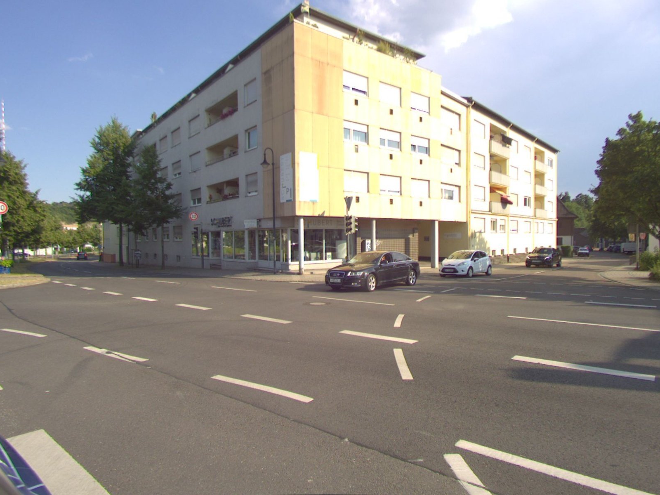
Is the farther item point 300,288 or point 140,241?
point 140,241

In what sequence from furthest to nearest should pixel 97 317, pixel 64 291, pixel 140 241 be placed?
pixel 140 241 > pixel 64 291 > pixel 97 317

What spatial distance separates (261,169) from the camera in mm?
24328

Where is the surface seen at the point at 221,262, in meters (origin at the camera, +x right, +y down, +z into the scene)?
(-7.64, 1.05, 29.08)

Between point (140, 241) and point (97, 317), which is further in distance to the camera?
point (140, 241)

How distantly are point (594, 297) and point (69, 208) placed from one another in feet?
151

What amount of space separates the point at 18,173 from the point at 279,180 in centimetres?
2321

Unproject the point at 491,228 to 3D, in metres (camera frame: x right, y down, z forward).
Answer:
(14.66, -1.70, 37.38)

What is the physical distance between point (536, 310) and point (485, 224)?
2780cm

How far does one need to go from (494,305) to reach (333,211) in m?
13.3

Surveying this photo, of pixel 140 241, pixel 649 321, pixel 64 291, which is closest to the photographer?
pixel 649 321

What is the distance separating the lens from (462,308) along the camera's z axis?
10372 mm

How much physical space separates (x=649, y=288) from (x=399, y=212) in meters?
13.8

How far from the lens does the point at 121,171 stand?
1685 inches

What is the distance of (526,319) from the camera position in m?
8.49

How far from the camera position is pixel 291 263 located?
23511 mm

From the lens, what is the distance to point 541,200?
49.8 m

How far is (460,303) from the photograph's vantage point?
36.5 feet

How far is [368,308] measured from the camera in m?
10.2

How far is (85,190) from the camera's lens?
4178 centimetres

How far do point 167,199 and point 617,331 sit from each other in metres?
32.9

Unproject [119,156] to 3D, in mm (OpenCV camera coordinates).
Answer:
(-22681, -9509, 44152)

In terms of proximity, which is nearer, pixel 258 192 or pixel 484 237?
pixel 258 192
